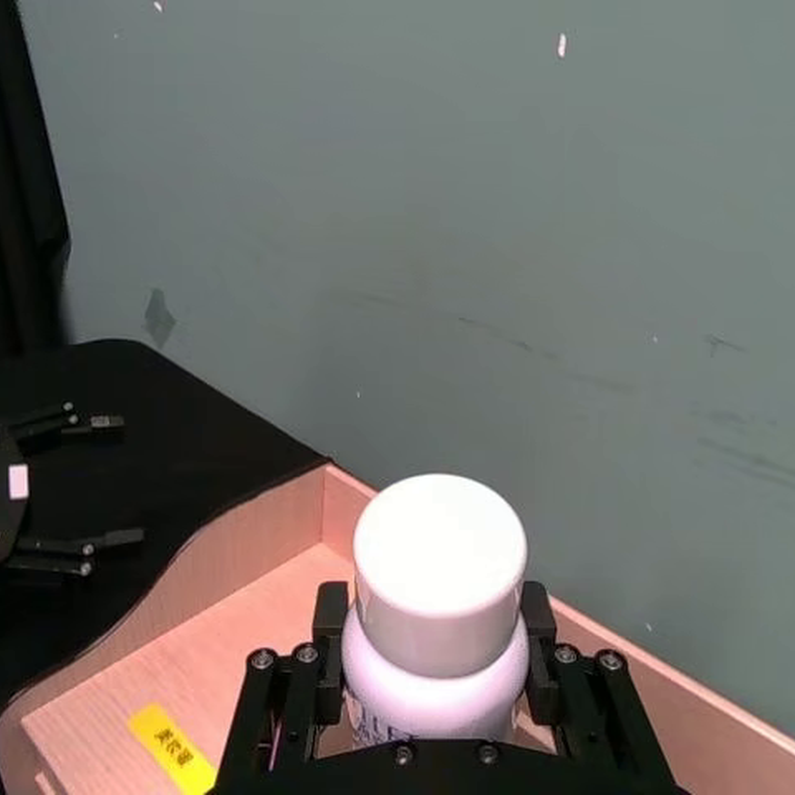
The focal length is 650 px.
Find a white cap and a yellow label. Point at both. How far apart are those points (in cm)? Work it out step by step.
White cap: pixel (423, 595), depth ≈ 11.8 cm
Yellow label: pixel (171, 749), depth ≈ 26.6 cm
Difference across the image ≈ 14.7 cm
Depth difference = 26.6 − 11.8 = 14.8 cm
Total distance = √(difference across the image² + depth difference²) = √(14.7² + 14.8²) = 20.9 cm
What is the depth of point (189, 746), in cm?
26.8
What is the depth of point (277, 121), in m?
0.549
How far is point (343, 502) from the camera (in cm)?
36.3
